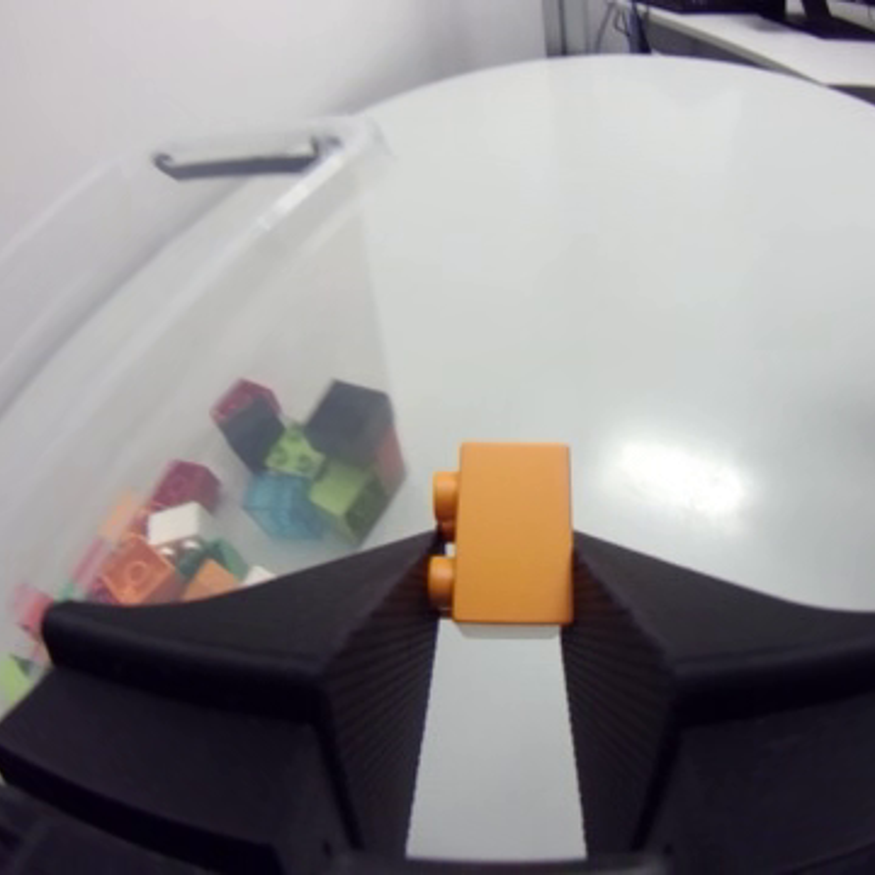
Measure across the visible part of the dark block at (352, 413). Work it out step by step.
Actual span ≈ 3.1 cm
Opposite edges: (337, 458), (362, 387)
Span in the image = √((362 - 337)² + (458 - 387)²) = 75 px
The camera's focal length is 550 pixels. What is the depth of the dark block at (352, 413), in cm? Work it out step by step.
Distance from the camera = focal length × actual span / span in the image = 550 × 3.1 / 75 = 22.7 cm
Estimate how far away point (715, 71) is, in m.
0.674
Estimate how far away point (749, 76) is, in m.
0.654
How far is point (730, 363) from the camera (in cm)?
30.7
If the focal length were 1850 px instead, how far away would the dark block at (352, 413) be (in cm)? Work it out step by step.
Distance from the camera = focal length × actual span / span in the image = 1850 × 3.1 / 75 = 76.5 cm
